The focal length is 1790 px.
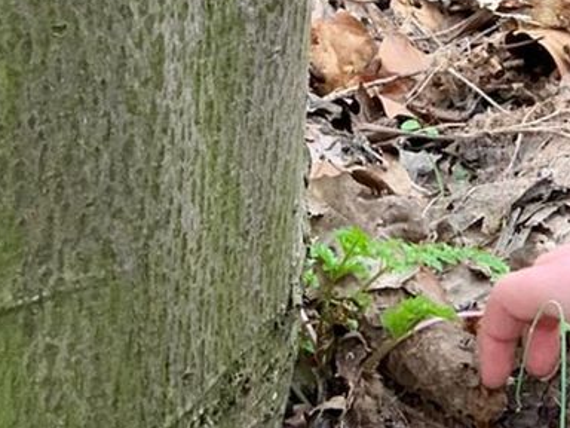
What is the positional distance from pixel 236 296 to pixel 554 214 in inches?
28.6

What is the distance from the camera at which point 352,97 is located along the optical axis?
2557 millimetres

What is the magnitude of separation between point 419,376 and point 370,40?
865mm

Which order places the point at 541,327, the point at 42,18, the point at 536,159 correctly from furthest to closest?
the point at 536,159 > the point at 541,327 > the point at 42,18

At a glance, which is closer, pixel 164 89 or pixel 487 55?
pixel 164 89

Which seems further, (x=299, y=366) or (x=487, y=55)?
(x=487, y=55)

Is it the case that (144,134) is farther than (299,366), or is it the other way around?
(299,366)

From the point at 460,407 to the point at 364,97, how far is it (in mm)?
750

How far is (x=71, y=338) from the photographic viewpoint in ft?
4.91

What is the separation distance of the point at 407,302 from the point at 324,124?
66cm

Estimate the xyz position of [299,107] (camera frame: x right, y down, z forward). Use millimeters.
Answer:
(13, -98, 1659)

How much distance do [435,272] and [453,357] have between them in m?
0.22

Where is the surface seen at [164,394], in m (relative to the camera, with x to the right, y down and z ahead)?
(-0.11, 0.16, 1.60)

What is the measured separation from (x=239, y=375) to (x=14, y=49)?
0.47 metres

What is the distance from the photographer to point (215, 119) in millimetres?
1534

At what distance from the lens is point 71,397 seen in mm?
1523

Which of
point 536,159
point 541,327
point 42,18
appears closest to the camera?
point 42,18

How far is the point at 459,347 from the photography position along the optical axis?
1.90 m

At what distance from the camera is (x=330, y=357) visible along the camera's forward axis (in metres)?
1.98

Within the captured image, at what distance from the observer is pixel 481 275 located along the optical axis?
211 centimetres

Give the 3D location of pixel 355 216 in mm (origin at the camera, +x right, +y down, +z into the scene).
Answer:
(88, 3, 2234)

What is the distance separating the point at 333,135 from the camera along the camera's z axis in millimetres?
2468

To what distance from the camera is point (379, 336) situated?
198cm
